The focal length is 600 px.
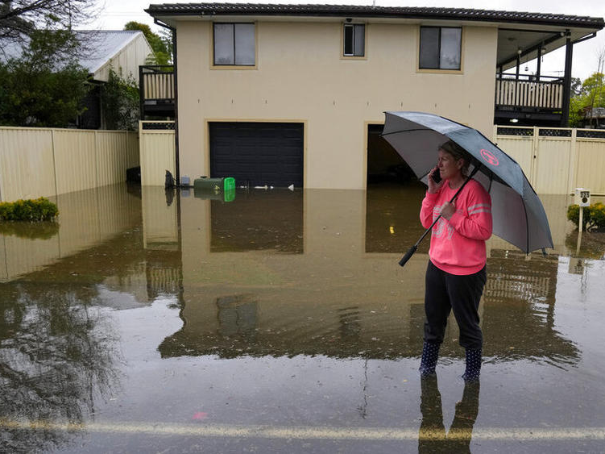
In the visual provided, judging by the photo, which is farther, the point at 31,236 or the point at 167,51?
the point at 167,51

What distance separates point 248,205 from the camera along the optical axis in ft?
51.1

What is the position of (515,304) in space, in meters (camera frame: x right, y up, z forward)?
(2.40, -0.87, 6.62)

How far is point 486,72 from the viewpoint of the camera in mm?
19188

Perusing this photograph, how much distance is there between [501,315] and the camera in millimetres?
6197

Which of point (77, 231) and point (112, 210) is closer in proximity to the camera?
point (77, 231)

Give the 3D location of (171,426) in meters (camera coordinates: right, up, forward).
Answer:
(-0.84, -1.27, 3.90)

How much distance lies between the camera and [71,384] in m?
4.56

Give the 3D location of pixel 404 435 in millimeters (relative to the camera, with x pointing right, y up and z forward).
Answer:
(649, -1317, 3758)

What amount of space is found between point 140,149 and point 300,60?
6.10m

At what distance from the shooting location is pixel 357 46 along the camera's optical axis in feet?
63.9

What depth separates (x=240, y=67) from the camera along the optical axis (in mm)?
19710

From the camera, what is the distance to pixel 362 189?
19785 millimetres

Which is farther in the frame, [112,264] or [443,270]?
[112,264]

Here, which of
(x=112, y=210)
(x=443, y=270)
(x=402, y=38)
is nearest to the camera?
(x=443, y=270)

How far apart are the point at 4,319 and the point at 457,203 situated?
4.59 m

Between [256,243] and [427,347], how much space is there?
19.7 feet

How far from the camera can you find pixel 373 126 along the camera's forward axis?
21563mm

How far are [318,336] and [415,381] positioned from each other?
125 cm

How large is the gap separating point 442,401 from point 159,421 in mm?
1947

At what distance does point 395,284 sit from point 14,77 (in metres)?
14.9

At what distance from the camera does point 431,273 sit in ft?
14.2

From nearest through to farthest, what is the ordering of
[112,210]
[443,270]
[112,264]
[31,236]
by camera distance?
[443,270] < [112,264] < [31,236] < [112,210]
